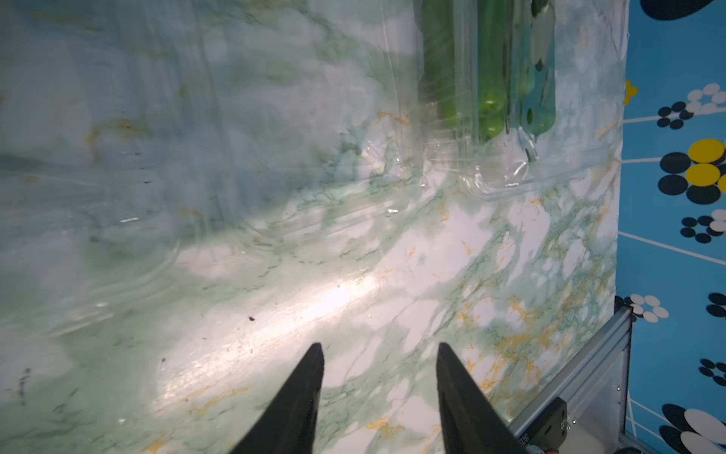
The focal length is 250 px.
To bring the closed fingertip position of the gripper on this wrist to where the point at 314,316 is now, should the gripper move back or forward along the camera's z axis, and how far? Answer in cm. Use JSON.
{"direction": "forward", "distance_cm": 7.0}

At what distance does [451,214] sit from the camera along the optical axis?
0.687ft

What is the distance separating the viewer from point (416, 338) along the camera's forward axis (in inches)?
8.31

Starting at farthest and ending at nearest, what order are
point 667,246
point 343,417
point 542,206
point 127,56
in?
point 667,246
point 542,206
point 343,417
point 127,56

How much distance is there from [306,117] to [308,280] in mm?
92

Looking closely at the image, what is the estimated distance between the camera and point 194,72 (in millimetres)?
118

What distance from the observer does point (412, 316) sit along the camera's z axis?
205mm

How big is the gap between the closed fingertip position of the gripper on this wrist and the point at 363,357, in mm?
105

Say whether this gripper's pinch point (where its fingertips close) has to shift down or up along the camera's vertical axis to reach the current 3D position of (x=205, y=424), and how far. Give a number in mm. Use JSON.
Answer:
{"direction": "down", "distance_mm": 60}

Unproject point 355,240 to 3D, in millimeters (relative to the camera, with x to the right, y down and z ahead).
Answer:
(-12, 16, 171)

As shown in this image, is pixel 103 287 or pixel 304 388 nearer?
pixel 304 388

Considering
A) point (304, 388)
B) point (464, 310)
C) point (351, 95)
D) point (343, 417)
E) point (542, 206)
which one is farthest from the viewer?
point (542, 206)

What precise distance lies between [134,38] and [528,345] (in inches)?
15.87

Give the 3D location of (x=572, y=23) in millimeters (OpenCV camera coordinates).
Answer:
(197, -177, 249)

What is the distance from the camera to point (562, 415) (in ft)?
1.15

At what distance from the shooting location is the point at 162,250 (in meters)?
0.12

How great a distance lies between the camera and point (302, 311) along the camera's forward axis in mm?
160

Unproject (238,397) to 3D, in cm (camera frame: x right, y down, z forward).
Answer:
(-7.9, 10.0, 14.9)

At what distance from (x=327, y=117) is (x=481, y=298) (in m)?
0.21

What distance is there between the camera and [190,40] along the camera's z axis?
116 mm

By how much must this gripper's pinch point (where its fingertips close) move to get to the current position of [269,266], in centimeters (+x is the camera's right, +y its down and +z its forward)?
(-6.0, -2.2, 5.2)

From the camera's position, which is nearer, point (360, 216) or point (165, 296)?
point (165, 296)

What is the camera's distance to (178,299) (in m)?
0.13

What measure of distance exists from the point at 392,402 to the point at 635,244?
0.47 meters

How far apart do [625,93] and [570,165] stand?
7.98 inches

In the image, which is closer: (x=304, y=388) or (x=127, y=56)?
(x=304, y=388)
